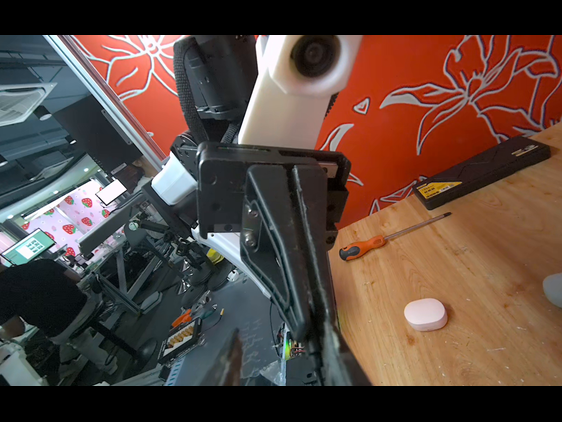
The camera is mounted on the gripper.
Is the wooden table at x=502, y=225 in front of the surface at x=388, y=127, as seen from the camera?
yes
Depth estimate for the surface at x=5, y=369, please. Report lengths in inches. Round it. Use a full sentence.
The surface at x=5, y=369 lies at roughly 24 inches from the camera.
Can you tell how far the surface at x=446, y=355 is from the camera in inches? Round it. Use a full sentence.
Measured from the camera, the surface at x=446, y=355 is 14 inches away.
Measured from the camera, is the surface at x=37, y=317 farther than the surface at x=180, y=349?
yes
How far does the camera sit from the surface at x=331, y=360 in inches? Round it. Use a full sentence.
The depth at the surface at x=331, y=360 is 3 inches.
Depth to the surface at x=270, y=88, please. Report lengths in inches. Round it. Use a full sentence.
The camera's distance to the surface at x=270, y=88 comes out to 5 inches.
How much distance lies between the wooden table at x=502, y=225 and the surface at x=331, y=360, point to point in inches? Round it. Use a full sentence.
distance from the wooden table at x=502, y=225 to the surface at x=331, y=360 is roughly 21 inches
